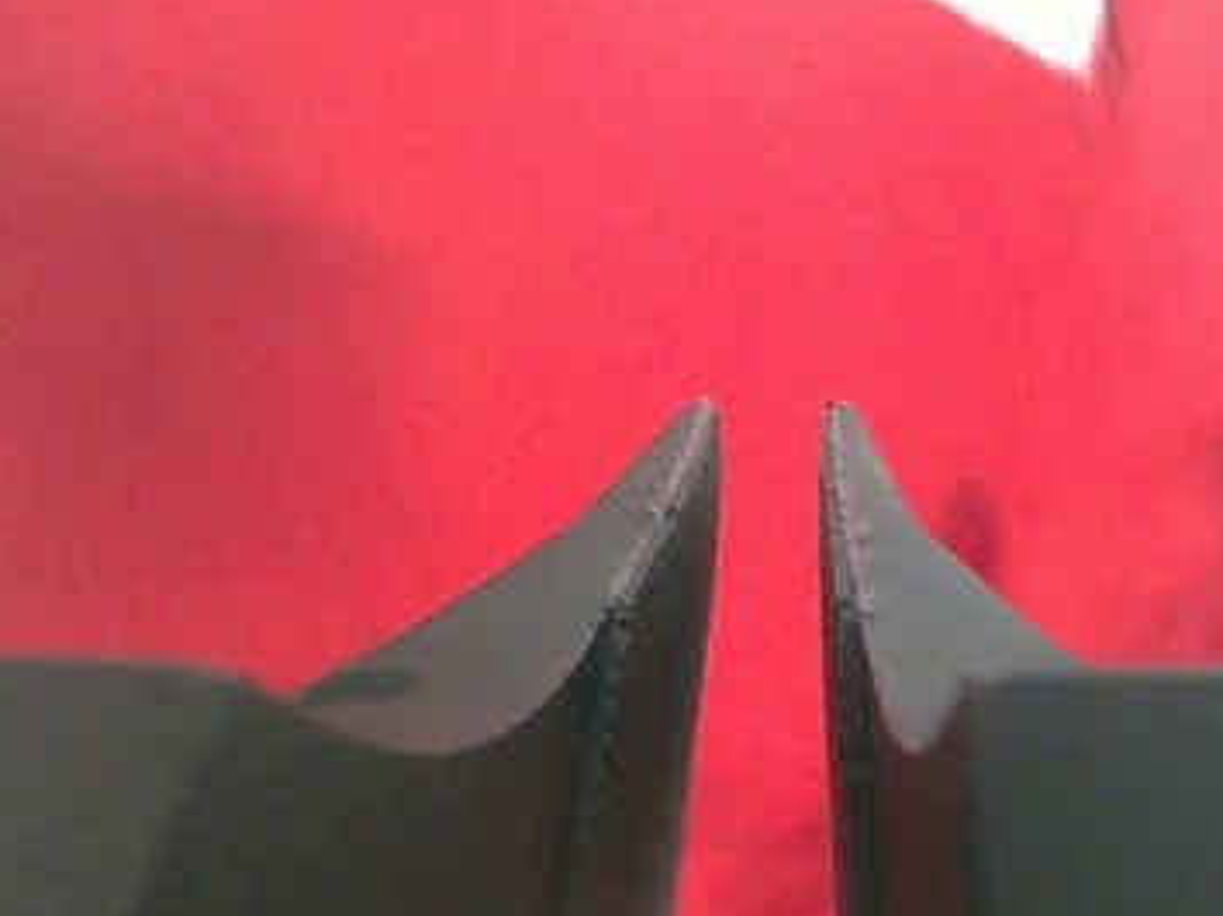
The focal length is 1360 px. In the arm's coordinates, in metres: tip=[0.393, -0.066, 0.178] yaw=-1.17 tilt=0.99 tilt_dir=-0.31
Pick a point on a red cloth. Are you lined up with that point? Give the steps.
Red cloth: pixel (233, 126)
Where the gripper would land if lowered straight down: (204, 241)
Offset right in the picture ≈ 0.007 m
Offset up in the picture ≈ 0.022 m
Picture right, in the arm's axes = (cos(yaw), sin(yaw)) = (cos(-1.17), sin(-1.17)) = (0.390, -0.921)
Picture up, in the arm's axes = (-sin(yaw), cos(yaw)) = (0.921, 0.390)
Move = offset right × picture right + offset up × picture up = 0.007 × (0.390, -0.921) + 0.022 × (0.921, 0.390) = (0.023, 0.002) m
Target = tip + move = (0.393, -0.066) + (0.023, 0.002) = (0.416, -0.064) m
Length of the move = √(0.023² + 0.002²) = 0.023 m
Lined up (within 0.02 m)? 0.023 ≥ 0.02, so no
